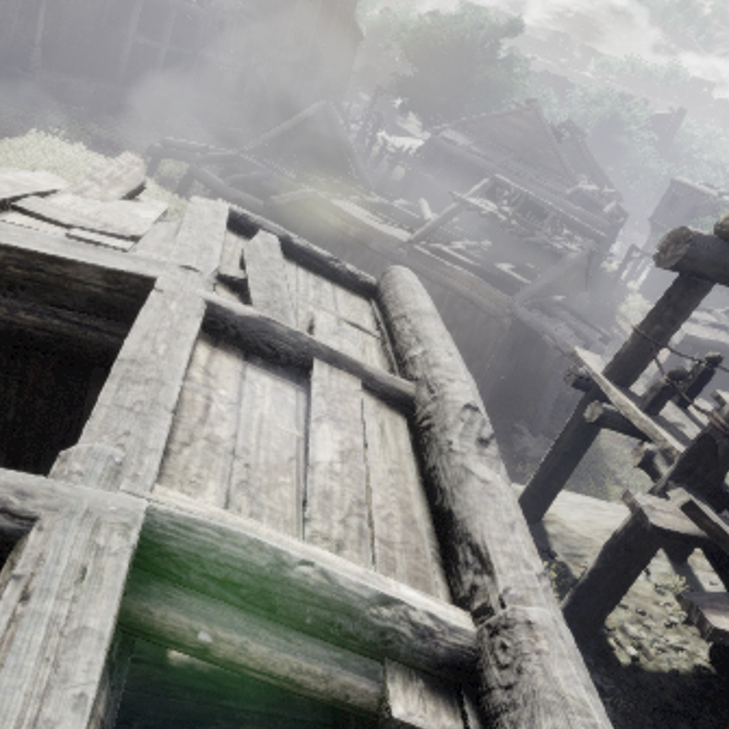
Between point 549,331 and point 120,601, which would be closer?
point 120,601

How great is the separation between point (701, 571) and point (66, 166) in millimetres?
16658

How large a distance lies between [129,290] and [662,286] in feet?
160

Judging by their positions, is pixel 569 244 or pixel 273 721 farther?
pixel 569 244

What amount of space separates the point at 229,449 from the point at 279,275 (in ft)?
7.86

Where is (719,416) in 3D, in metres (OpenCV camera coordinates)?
(3.56, 0.48, 7.48)

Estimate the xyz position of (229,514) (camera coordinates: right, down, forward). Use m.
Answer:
(-0.63, 0.68, 3.25)

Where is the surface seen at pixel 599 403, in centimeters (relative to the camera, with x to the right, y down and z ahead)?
(293, 45, 919)

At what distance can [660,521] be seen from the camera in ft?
22.5

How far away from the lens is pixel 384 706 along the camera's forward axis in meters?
3.20

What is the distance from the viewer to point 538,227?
2566cm

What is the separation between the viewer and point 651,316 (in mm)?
9405

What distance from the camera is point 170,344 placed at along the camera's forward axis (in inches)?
163

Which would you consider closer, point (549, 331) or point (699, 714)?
point (699, 714)

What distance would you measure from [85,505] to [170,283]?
2328mm

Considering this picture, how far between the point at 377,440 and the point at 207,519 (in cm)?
181

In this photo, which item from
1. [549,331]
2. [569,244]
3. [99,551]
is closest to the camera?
[99,551]

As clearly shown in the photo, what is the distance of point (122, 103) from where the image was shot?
34.0 metres

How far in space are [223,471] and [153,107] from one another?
36.7m

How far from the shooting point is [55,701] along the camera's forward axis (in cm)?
216

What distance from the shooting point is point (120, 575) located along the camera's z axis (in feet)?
8.63

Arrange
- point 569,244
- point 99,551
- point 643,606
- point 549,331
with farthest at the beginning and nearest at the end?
point 569,244 > point 549,331 > point 643,606 > point 99,551

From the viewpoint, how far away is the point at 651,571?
11.2m
